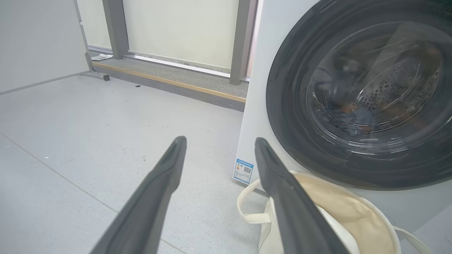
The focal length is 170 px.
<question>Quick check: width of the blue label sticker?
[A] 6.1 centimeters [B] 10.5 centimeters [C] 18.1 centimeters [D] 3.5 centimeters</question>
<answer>A</answer>
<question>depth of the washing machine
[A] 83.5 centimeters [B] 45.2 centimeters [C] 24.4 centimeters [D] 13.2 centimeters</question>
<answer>B</answer>
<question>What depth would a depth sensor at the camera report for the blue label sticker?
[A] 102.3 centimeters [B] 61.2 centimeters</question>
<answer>B</answer>
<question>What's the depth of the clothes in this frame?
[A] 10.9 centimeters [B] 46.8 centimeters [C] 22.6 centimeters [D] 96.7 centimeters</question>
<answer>B</answer>
